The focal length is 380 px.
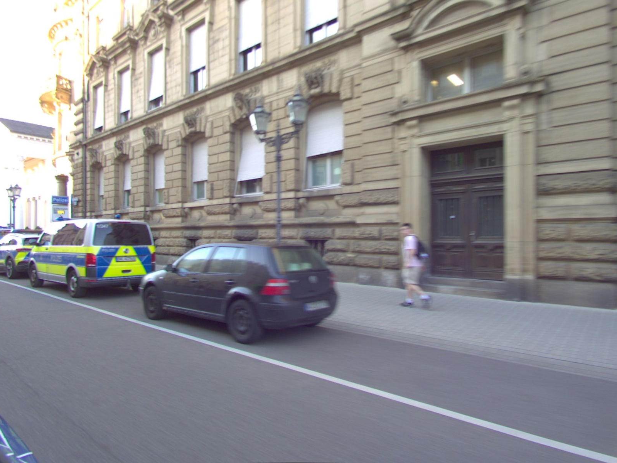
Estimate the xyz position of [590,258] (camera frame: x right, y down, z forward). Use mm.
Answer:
(5633, 528, 7848)

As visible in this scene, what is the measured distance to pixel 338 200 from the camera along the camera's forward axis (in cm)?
1216

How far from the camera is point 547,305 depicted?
8.01m

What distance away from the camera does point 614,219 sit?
7.62 metres

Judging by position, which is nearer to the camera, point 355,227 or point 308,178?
point 355,227

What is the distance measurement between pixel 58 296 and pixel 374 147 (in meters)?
9.24

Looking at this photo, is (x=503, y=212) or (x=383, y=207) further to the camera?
(x=383, y=207)

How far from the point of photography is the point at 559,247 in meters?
8.09

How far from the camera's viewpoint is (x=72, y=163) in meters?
27.8

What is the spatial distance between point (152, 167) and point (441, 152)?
15391 millimetres

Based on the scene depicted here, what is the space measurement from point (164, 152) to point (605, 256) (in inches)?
722

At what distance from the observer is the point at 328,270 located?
6022mm

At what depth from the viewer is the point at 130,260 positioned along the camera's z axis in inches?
378

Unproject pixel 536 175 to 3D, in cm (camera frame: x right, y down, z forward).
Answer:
(488, -117, 840)

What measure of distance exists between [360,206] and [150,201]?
13082mm

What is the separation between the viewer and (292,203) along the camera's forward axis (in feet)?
43.3

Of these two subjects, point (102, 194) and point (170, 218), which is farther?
point (102, 194)

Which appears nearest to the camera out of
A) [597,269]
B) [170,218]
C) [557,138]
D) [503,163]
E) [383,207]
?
[597,269]

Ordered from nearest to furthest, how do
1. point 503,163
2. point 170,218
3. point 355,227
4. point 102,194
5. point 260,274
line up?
point 260,274 → point 503,163 → point 355,227 → point 170,218 → point 102,194

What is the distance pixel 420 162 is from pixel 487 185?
5.53 feet

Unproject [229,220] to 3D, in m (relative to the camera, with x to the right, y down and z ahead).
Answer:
(-3.20, -0.43, 15.47)

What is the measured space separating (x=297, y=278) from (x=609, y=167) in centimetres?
671

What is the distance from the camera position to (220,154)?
622 inches
